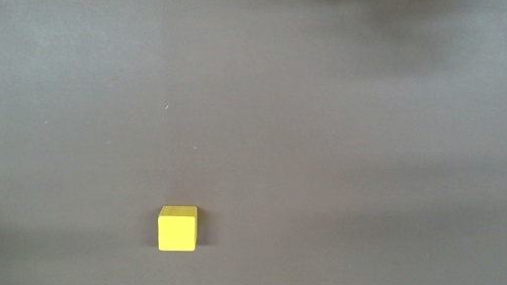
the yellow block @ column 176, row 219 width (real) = 5 cm
